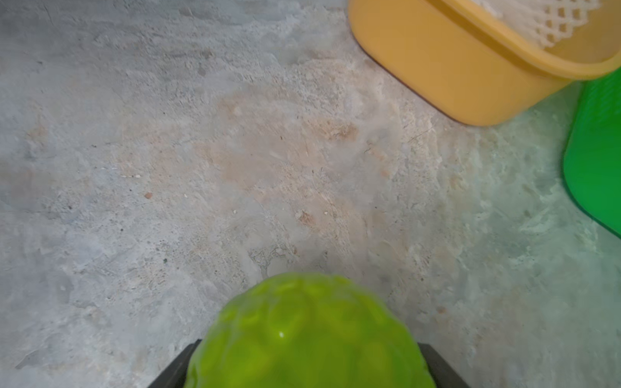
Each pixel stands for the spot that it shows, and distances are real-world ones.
distance from the spot at (409, 210) to the spot at (271, 260): 3.7 in.
the spot at (409, 210) distance from lens: 6.6 in.
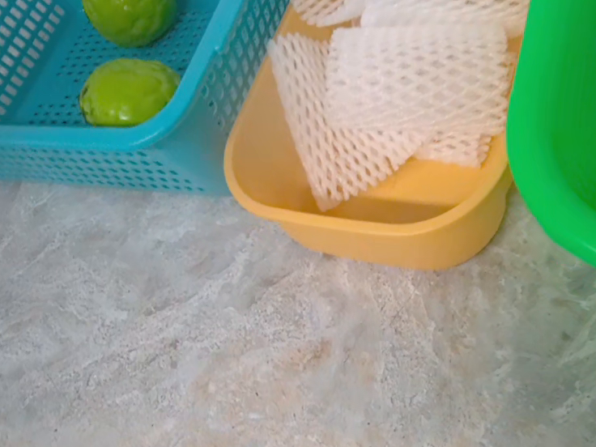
distance from the spot at (432, 361) to the spot at (580, 144): 5.0 in.
the spot at (580, 144) distance from lens: 9.5 in.
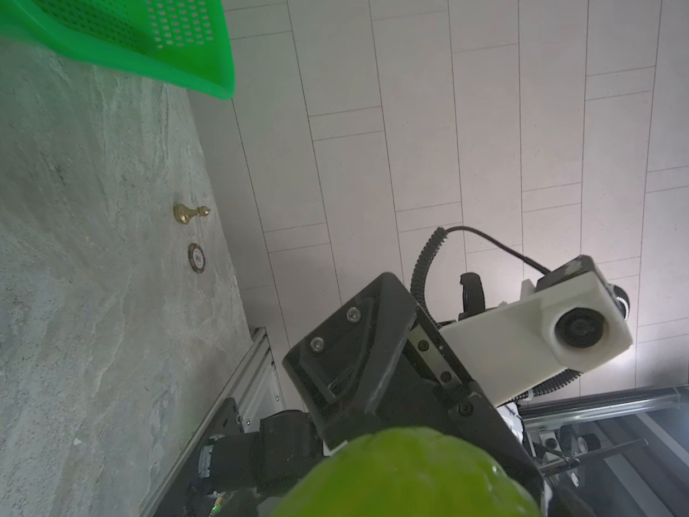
distance from the spot at (652, 91) to the green basket @ (113, 5): 30.7 in.
the spot at (210, 412) distance from lens: 20.1 in.
